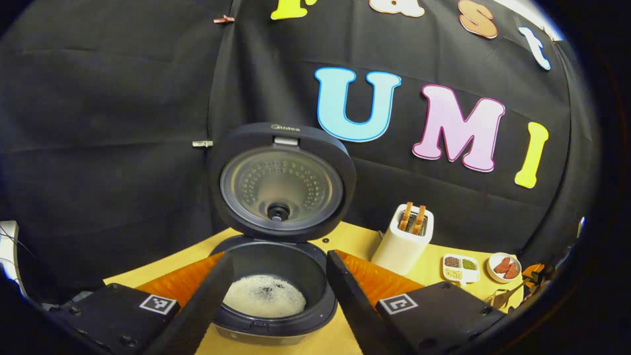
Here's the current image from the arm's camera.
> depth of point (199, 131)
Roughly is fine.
0.84 metres
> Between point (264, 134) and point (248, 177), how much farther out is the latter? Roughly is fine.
0.07 metres
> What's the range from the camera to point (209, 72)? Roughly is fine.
0.78 metres
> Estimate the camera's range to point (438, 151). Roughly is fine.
0.69 metres
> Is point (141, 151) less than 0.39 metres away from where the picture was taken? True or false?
False
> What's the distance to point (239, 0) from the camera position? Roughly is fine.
0.69 metres
